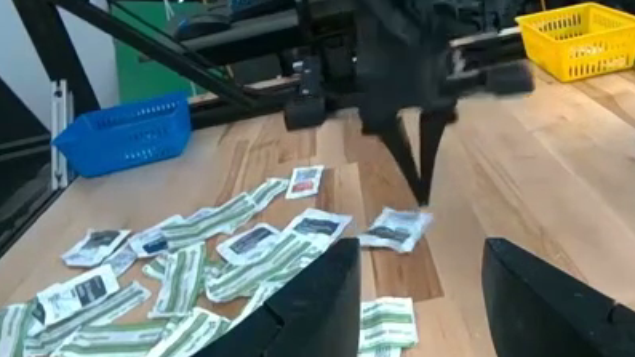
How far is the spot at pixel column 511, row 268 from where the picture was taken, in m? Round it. Roughly 0.09m from the viewpoint.
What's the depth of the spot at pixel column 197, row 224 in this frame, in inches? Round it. The camera is 20in from the spot at pixel column 197, row 224.
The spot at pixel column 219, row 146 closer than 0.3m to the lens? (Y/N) N
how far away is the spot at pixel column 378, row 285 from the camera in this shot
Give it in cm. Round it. Around 35cm.
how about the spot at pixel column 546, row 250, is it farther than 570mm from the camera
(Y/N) N
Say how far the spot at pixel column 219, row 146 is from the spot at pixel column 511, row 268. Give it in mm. Around 618mm, point to point.
